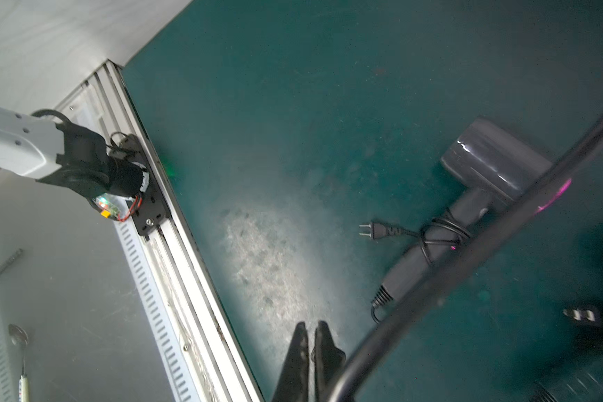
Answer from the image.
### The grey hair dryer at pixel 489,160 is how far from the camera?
About 27.6cm.

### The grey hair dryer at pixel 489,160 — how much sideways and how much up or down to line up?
Right: 21.0cm / up: 0.7cm.

